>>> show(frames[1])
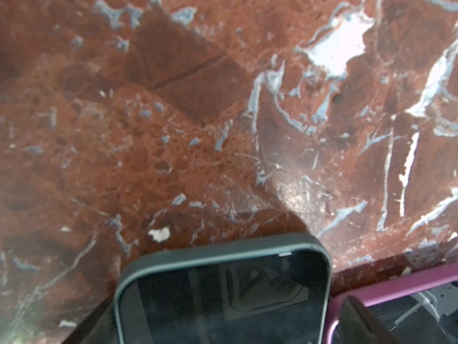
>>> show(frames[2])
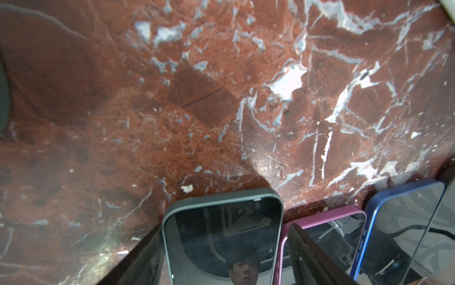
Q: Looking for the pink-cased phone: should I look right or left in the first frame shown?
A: right
